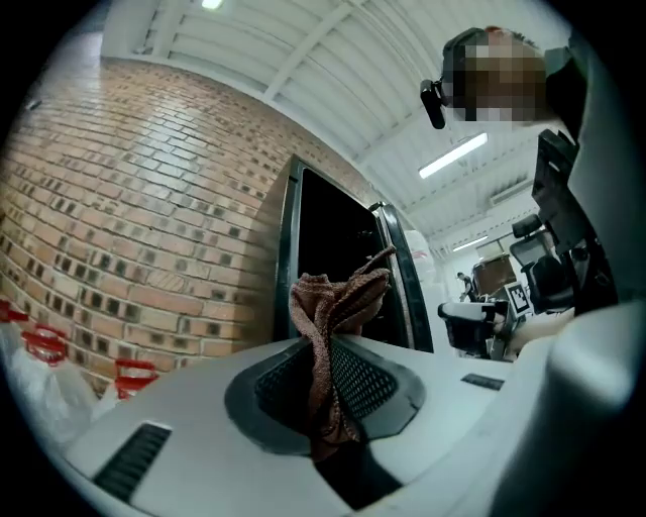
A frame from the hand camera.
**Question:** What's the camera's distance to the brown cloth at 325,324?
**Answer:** ~0.104 m

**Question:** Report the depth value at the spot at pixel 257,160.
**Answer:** ~0.739 m

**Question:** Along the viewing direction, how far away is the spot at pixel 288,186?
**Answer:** ~0.286 m

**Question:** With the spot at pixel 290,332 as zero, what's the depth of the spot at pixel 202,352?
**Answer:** ~0.157 m

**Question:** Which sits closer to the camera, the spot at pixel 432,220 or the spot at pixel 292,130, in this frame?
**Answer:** the spot at pixel 292,130

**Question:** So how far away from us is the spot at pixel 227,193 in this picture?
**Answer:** ~0.562 m

